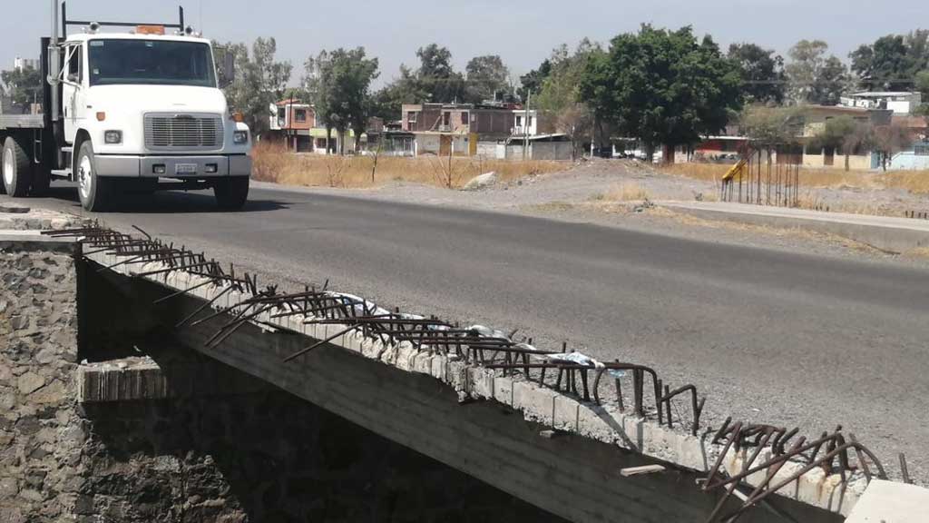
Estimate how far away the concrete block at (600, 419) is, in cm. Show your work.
Edges: (582, 403), (622, 440)
True size ≈ 21.4 cm
Apparent size = √((622 − 582)² + (440 − 403)²) = 54 px
Focal length ≈ 1190 px
Depth = focal length × true size ÷ apparent size = 1190 × 21.4 ÷ 54 = 471.6 cm
